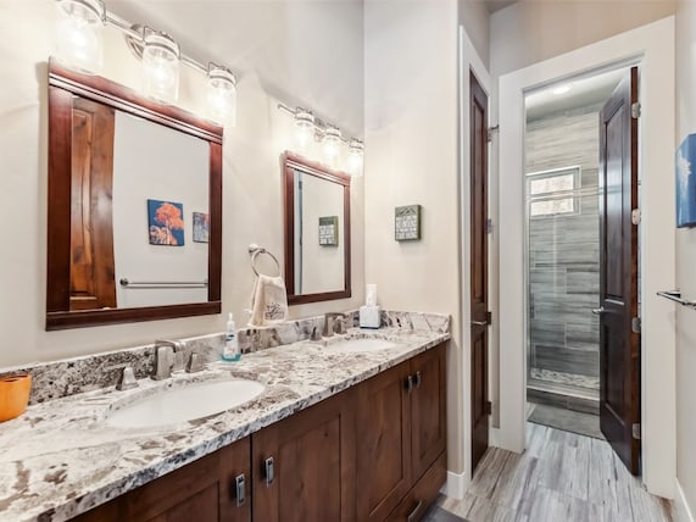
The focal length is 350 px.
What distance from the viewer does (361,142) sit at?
230 centimetres

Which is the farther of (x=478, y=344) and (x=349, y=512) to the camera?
(x=478, y=344)

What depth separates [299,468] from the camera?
1.02 metres

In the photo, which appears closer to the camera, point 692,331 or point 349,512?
point 349,512

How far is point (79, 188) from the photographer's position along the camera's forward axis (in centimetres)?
106

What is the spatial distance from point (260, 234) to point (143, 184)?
539 mm

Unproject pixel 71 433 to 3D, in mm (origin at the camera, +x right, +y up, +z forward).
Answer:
(-614, -383, 781)

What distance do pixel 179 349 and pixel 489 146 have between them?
2.35 meters

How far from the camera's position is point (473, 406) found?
7.15ft

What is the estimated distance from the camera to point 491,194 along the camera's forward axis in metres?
2.51

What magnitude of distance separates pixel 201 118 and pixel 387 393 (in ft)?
4.40

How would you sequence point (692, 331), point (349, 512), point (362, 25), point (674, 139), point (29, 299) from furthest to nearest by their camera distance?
point (362, 25) → point (674, 139) → point (692, 331) → point (349, 512) → point (29, 299)

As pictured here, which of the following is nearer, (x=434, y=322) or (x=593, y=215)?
(x=434, y=322)

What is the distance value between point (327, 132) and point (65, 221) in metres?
1.35

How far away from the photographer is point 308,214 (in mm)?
1926

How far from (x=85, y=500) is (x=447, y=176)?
6.43 feet

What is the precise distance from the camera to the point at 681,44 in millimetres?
1782

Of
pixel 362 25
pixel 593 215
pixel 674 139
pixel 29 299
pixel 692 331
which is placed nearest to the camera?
pixel 29 299

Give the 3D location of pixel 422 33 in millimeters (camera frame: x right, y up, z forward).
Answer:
(447, 1365, 2104)

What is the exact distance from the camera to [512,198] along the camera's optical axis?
7.93 ft

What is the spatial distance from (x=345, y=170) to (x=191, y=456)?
178cm

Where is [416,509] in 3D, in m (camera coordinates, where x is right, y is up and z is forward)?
(0.32, -1.17, 1.66)

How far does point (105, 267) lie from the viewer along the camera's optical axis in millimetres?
1124
